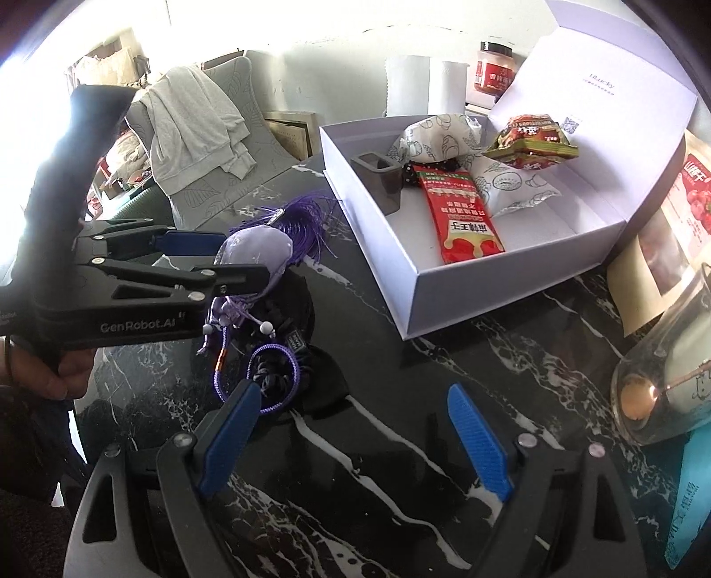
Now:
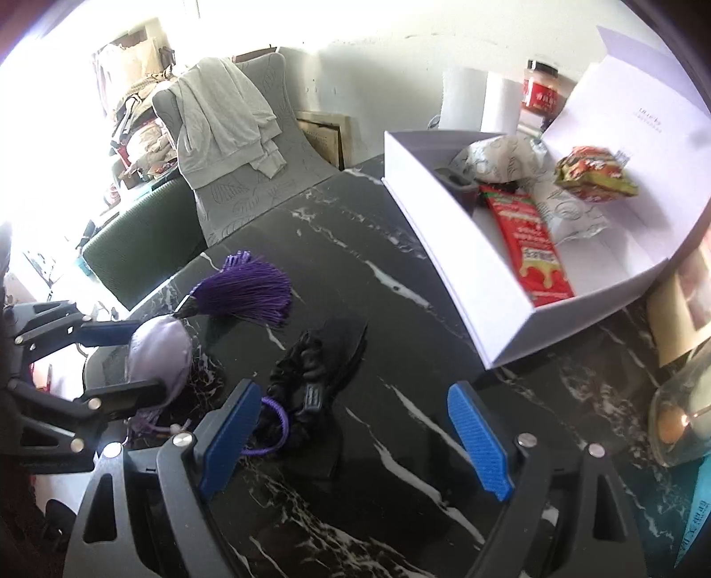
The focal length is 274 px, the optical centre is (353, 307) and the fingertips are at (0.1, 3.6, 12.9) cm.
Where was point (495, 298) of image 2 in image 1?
[396, 269]
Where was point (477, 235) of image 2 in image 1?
[378, 212]
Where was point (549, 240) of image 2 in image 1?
[483, 212]
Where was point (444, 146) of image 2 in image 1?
[383, 133]
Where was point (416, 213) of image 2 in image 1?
[345, 199]
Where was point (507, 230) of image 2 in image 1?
[435, 206]
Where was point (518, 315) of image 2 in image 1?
[411, 281]
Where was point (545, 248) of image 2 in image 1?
[477, 220]
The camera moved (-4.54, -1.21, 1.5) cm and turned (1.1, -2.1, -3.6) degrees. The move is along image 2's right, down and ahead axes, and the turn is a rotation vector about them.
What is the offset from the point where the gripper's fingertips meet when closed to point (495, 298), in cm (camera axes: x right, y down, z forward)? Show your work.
Match in image 1: (396, 269)
Lens distortion: too large to triangulate
Estimated depth ≈ 13.1 cm
Right of the camera ≈ 7.5 cm
Down from the camera ≈ -0.5 cm
Offset = (right, down, depth) − fingertips = (7.5, -0.5, 13.1) − (0.1, 3.6, 12.9) = (7.4, -4.1, 0.2) cm
Is that point where the fingertips would close? no
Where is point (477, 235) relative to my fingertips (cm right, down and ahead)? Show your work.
Match in image 1: (378, 212)
Lens distortion: too large to triangulate
Estimated depth ≈ 13.4 cm
Right of the camera ≈ 6.7 cm
Down from the camera ≈ -3.9 cm
Offset = (right, down, depth) − fingertips = (6.7, -3.9, 13.4) − (0.1, 3.6, 12.9) = (6.6, -7.5, 0.5) cm
Is that point where the fingertips would close? no
